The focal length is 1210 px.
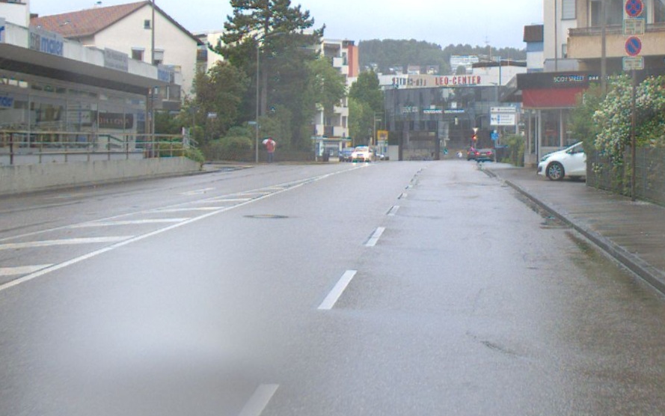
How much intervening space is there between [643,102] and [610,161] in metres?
3.17

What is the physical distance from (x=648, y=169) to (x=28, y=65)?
69.2 ft

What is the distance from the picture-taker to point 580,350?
27.3ft

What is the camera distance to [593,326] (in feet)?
31.2

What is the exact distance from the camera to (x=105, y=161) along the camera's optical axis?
40.7 meters

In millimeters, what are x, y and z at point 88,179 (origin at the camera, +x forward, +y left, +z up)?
(38769, 7603, 862)

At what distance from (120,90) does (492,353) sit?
137ft

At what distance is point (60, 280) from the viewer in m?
12.0

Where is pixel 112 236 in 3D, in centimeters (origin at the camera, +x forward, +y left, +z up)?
(1649, 292, -34)

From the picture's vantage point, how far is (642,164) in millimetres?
25544

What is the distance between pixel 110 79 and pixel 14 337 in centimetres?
3920

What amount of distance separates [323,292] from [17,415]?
16.6ft

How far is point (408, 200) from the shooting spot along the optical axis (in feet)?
87.8

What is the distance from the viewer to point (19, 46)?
1335 inches

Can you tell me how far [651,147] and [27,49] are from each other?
60.3 feet

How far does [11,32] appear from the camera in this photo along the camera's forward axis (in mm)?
32428

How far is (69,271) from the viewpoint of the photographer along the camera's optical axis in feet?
41.4

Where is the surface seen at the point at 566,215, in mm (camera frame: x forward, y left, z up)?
(21293, -4167, -145)
